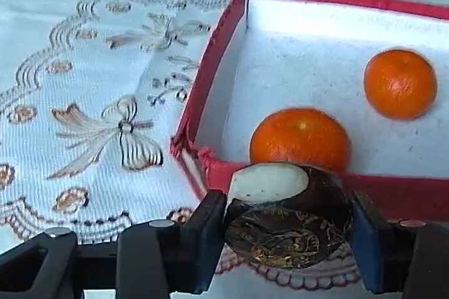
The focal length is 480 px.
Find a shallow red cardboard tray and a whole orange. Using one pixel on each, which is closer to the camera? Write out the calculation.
Shallow red cardboard tray: pixel (348, 25), depth ≈ 35.1 cm
Whole orange: pixel (401, 85), depth ≈ 25.7 cm
Depths: 25.7 < 35.1
Closer to the camera: whole orange
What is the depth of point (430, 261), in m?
0.083
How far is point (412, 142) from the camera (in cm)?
25.4
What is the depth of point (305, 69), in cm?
30.8
